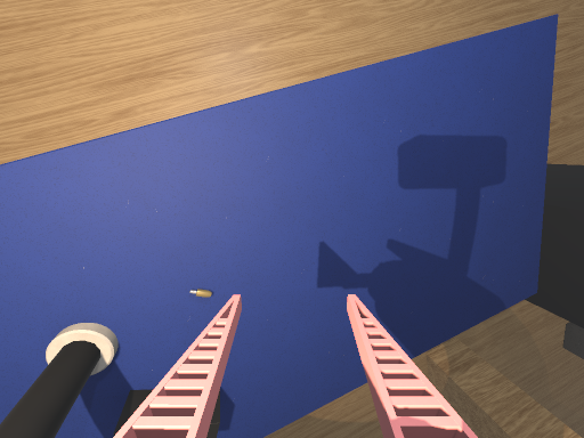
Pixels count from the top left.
The distance from the camera to the plug @ (201, 292) comes out to 42 centimetres.
The camera sees the point at (572, 47) at a depth of 127 centimetres.
As for the point at (524, 437) and the point at (347, 203), the farther away is the point at (524, 437).
The point at (358, 431) lies at a distance from the plug @ (201, 292) of about 187 centimetres.
Measured from the camera, the farther of the point at (358, 431) and the point at (274, 415) is the point at (358, 431).
